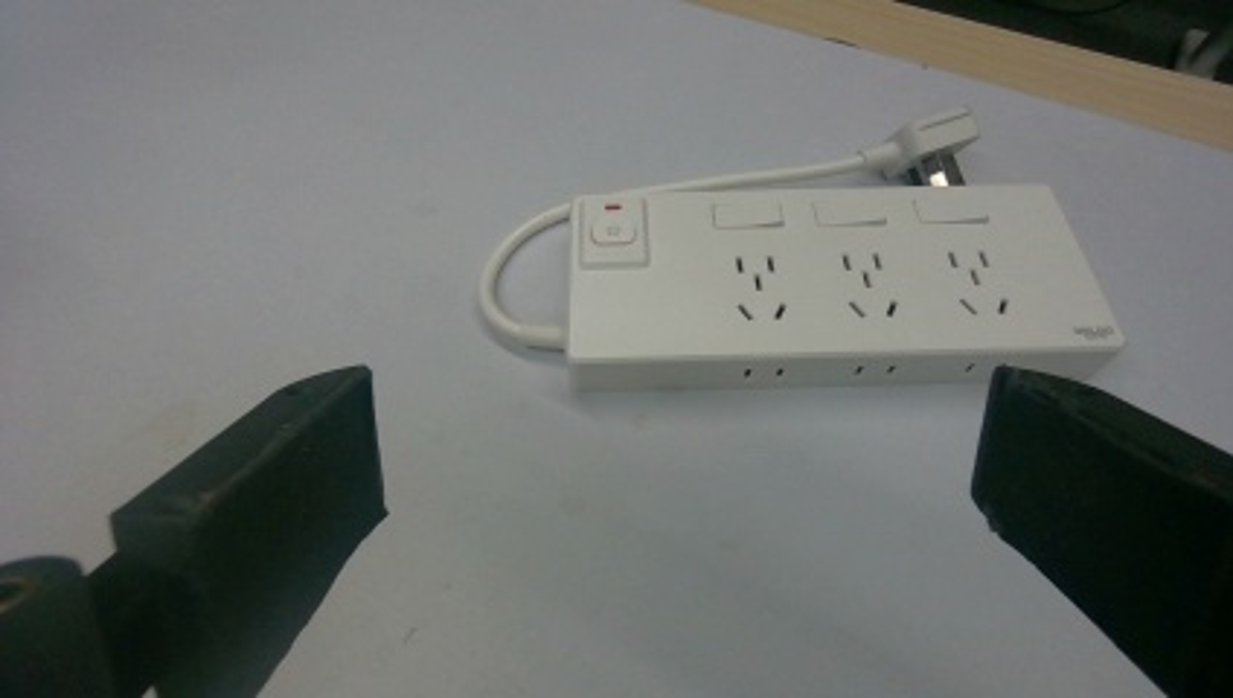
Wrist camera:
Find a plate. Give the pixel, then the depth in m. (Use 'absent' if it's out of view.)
absent

